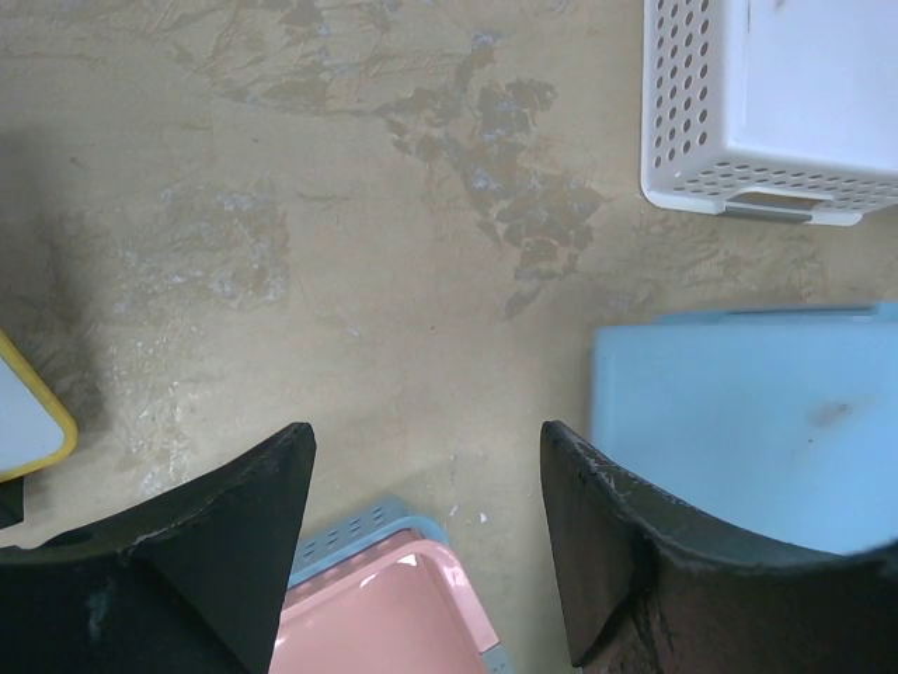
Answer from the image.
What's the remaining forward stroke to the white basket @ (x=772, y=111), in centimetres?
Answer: 25 cm
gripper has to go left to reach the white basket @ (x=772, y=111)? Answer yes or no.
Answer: no
